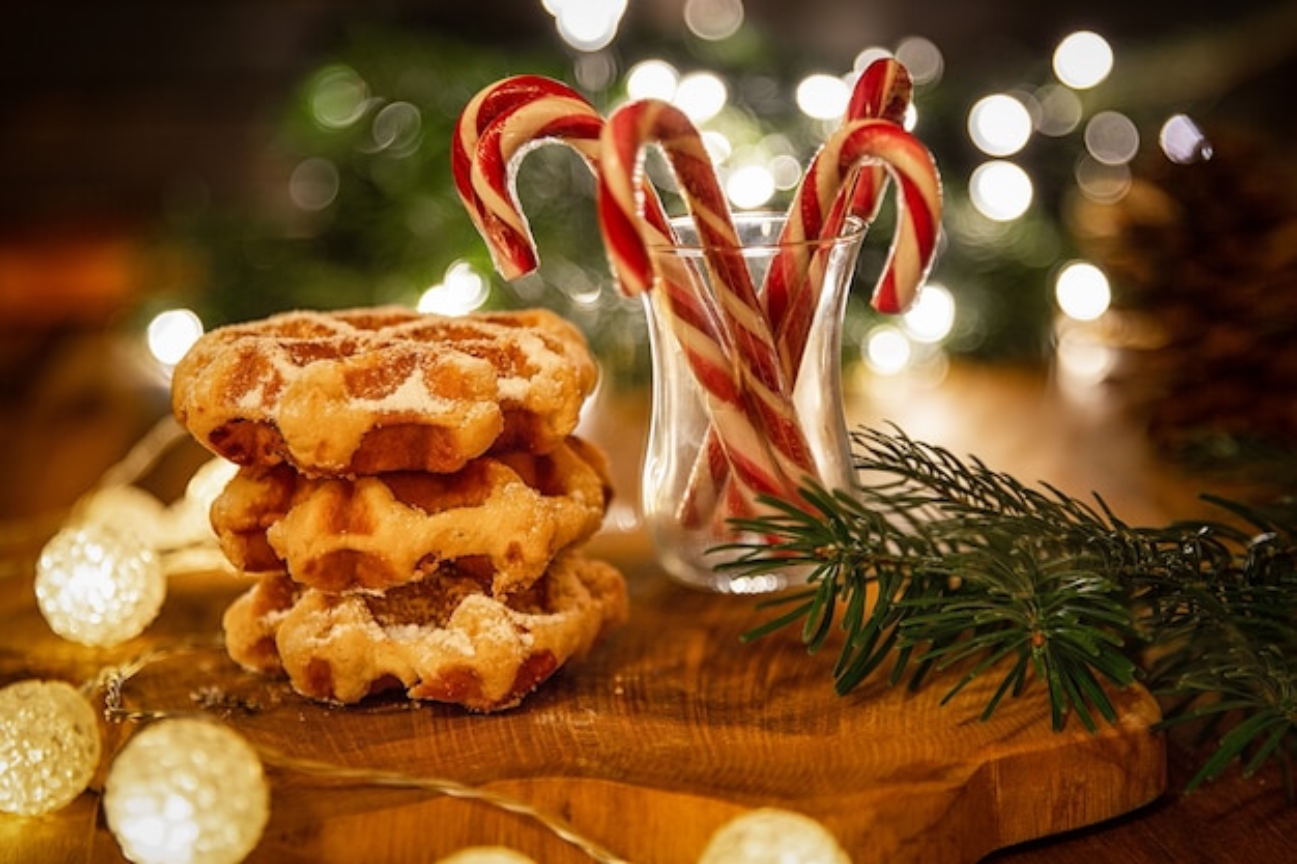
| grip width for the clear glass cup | 4.8 centimetres. |
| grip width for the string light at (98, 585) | 2.9 centimetres. |
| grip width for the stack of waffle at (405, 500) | 10.4 centimetres. |
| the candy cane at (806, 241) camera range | 58.9 centimetres. |
